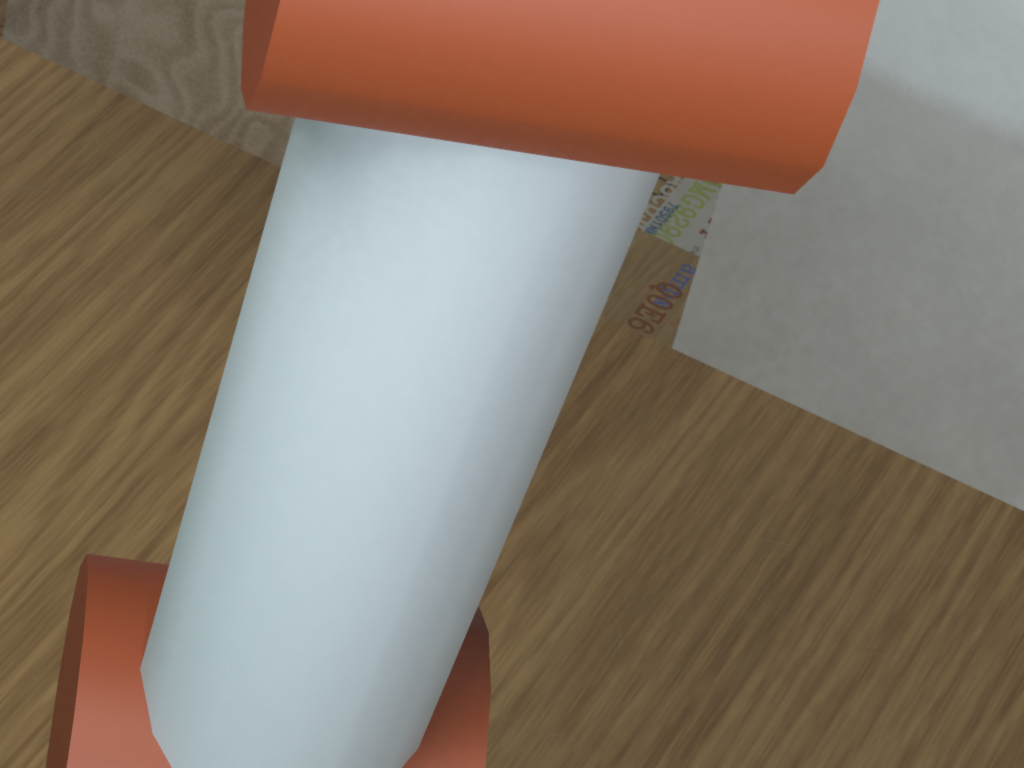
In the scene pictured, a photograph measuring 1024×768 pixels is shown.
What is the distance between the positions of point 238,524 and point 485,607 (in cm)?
46.9

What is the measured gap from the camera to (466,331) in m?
0.745

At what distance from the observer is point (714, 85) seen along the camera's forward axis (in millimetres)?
662

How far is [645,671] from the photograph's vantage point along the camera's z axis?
1.288 m

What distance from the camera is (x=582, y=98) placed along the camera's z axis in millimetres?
665

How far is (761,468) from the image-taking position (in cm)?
138.3

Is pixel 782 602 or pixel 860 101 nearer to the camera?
pixel 782 602

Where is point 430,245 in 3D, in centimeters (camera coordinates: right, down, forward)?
(-1.5, -2.5, 72.3)

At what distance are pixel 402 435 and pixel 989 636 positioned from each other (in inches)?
23.50

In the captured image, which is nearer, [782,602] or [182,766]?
[182,766]

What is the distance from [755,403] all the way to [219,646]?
0.565 metres

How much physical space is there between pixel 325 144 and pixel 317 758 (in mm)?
213

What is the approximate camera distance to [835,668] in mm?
1309

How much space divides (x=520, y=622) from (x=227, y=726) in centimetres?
40.9

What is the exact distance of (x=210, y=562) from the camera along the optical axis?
0.851 m

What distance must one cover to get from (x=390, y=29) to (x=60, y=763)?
1.118 ft

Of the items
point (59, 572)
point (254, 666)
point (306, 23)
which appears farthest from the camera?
point (59, 572)

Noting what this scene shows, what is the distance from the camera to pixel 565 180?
70.4 centimetres

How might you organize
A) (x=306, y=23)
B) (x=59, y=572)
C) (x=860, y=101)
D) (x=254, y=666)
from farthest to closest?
(x=860, y=101)
(x=59, y=572)
(x=254, y=666)
(x=306, y=23)

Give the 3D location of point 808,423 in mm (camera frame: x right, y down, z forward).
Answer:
(106, 14, 1408)

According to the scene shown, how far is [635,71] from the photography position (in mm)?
660

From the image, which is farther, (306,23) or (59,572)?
(59,572)

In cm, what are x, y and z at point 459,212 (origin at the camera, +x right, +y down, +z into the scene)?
(-1.0, -3.1, 71.2)
